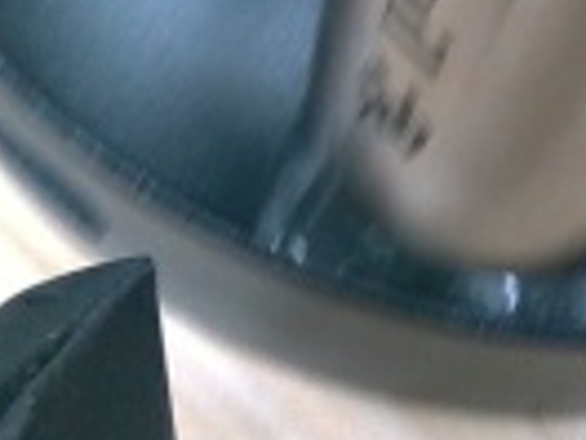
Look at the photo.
Depth reading at the tiered tray @ (468, 335)? Measure in mm.

144

Depth of the surface at (281, 437) from the viewer? Measure in mm.

166

How far is the surface at (193, 233) from me, looking through this camera? Measure in mm.

147

Depth to the surface at (55, 197), please. Measure in mm.

173

So how far away from us is the surface at (228, 144) in this picture? Measure in mm.

188

